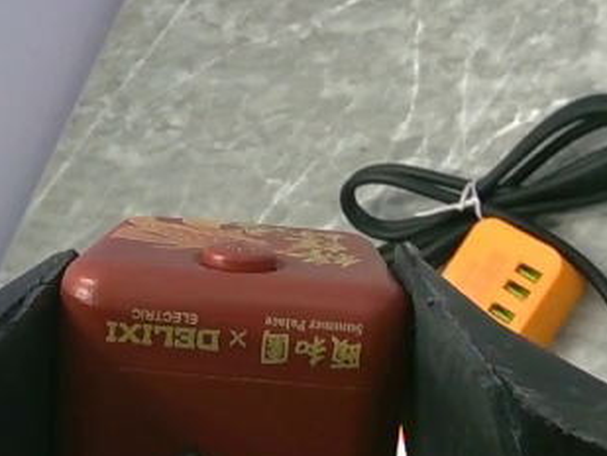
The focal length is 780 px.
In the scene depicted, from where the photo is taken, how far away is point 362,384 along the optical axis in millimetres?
119

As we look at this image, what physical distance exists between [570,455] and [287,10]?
0.53m

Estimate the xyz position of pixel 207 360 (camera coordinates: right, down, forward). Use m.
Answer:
(-0.015, 0.020, 0.118)

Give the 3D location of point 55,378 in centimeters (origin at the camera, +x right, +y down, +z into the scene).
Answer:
(-4.1, 2.5, 12.7)

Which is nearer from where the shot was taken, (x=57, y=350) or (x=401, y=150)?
(x=57, y=350)

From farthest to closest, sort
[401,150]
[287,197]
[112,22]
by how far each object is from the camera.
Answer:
[112,22] → [287,197] → [401,150]

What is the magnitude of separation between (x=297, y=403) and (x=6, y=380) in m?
0.04

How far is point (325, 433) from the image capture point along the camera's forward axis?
120 mm

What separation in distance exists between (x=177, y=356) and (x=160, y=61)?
549 millimetres

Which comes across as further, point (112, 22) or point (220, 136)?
point (112, 22)

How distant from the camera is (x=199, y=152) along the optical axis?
1.843ft

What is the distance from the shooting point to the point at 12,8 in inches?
26.75

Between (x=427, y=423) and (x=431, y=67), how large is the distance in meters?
0.38

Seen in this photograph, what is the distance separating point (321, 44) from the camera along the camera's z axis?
531mm

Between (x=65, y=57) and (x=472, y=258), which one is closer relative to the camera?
(x=472, y=258)

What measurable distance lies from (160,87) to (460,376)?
55.5cm

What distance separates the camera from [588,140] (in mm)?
387

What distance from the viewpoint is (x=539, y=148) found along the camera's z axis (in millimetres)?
385

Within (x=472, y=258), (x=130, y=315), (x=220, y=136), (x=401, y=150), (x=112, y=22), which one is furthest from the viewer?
(x=112, y=22)

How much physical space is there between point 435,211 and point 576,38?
12.8 centimetres

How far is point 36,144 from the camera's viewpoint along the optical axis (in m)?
0.72

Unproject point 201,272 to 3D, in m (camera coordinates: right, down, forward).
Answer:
(-0.016, 0.007, 0.121)

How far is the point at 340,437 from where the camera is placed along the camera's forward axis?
120 mm
